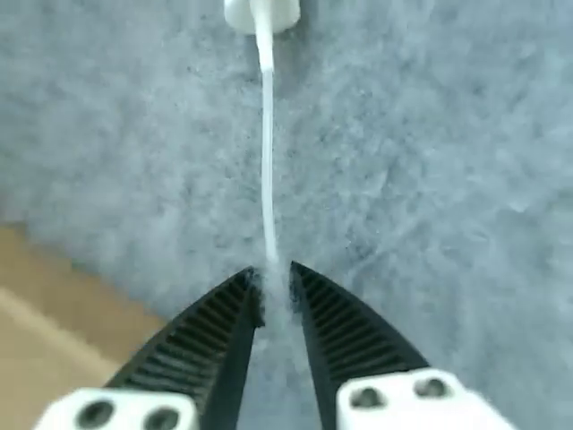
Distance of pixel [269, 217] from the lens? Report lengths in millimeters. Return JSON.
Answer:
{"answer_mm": 141}
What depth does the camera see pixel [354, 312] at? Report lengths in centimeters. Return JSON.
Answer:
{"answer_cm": 10.3}
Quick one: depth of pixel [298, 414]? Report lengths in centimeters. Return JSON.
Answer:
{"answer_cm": 14.5}
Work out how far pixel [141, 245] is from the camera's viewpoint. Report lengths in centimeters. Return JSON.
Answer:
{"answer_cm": 14.9}
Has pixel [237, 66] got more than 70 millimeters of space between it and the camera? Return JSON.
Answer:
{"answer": true}
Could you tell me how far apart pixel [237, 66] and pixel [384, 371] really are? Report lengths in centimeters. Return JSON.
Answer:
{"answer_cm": 10.6}
